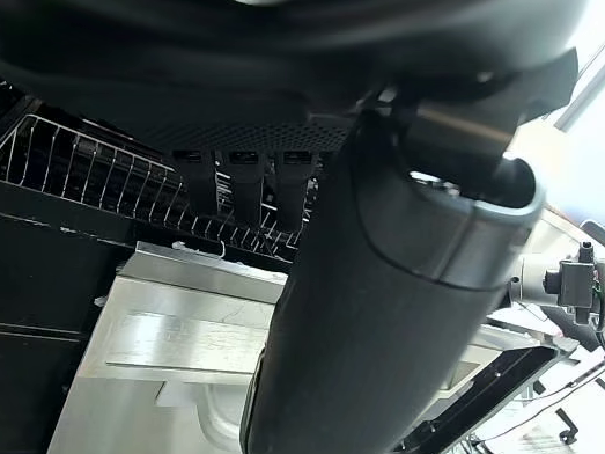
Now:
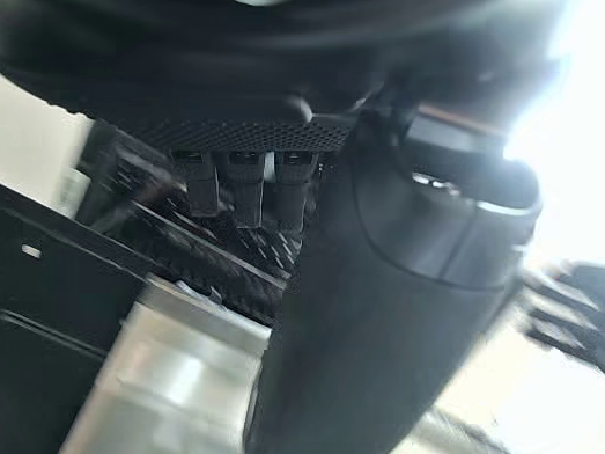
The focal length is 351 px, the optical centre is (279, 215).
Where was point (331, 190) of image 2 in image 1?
on the gripper
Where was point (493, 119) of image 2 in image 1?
moved
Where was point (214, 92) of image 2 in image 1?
on the gripper
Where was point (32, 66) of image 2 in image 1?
on the gripper
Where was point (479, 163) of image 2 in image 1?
moved
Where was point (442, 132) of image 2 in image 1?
moved
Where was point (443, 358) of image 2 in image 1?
on the gripper
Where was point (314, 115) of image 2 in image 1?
on the gripper
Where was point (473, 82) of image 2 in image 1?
on the gripper
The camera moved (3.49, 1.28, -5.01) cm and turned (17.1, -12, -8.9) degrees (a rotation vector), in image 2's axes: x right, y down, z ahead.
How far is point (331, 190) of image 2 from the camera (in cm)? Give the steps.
In image 1: it moves with the camera, so can't triangulate
Depth ≈ 7.5 cm
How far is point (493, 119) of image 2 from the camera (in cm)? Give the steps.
In image 1: it moved, so can't triangulate
Depth ≈ 6.0 cm
